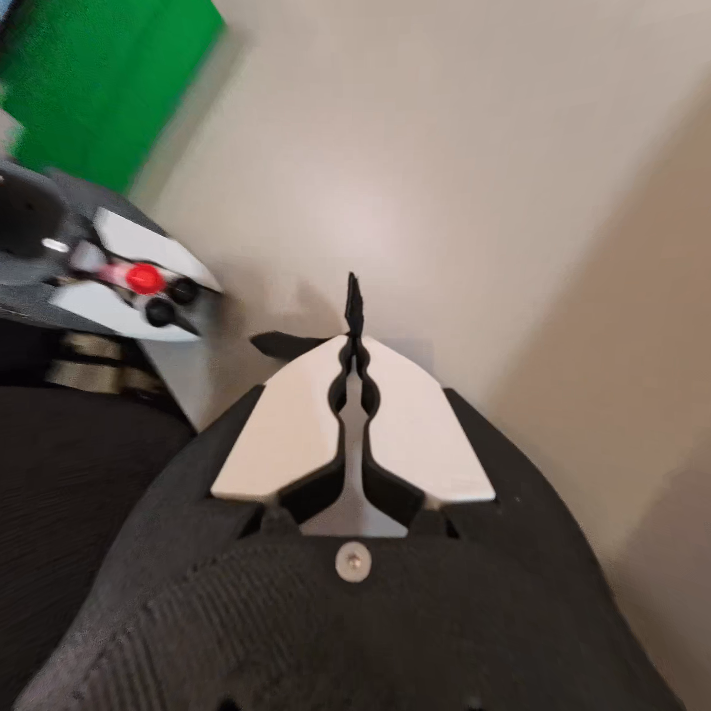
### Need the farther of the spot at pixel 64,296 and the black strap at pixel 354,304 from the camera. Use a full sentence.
Comparing the spot at pixel 64,296 with the black strap at pixel 354,304, the object at greater depth is the spot at pixel 64,296.

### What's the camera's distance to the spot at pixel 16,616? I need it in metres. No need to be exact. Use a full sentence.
The z-distance from the camera to the spot at pixel 16,616 is 0.18 m.

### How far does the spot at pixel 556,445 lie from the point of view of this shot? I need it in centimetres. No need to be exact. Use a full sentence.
The spot at pixel 556,445 has a depth from the camera of 14 cm.

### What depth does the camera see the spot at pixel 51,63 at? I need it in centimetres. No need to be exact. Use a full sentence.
The range from the camera to the spot at pixel 51,63 is 29 cm.

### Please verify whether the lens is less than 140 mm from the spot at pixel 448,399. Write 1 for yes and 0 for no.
1

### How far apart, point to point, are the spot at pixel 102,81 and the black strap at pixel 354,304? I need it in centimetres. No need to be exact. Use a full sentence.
In the real scene, the spot at pixel 102,81 and the black strap at pixel 354,304 are separated by 43 cm, point to point.

